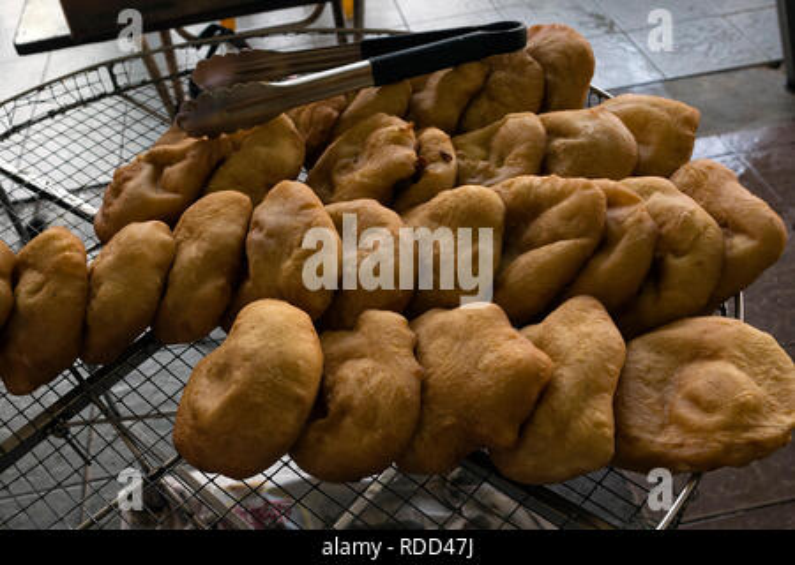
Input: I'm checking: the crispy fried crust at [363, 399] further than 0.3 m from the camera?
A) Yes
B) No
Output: A
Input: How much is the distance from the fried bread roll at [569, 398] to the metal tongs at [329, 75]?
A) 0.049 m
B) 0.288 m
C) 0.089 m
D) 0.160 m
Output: B
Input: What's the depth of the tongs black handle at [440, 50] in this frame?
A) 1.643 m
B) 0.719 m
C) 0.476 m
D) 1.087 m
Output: B
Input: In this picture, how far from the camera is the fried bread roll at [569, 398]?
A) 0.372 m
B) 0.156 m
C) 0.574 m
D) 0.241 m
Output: C
